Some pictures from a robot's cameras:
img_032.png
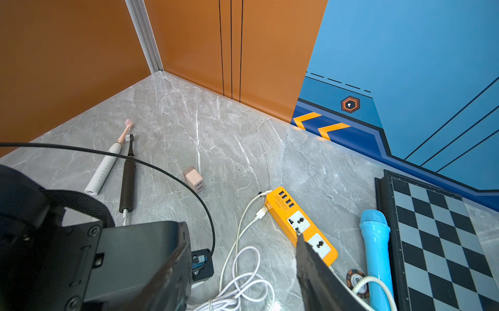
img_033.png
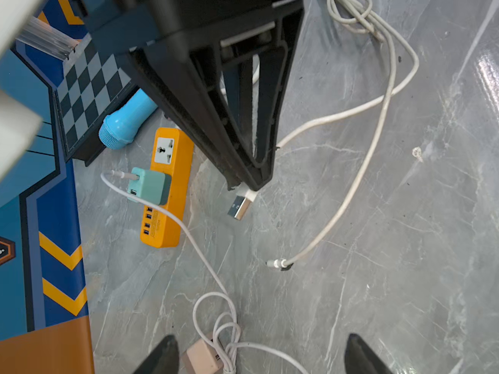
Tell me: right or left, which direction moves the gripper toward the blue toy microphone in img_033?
left
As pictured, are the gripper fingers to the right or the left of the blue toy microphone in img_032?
left
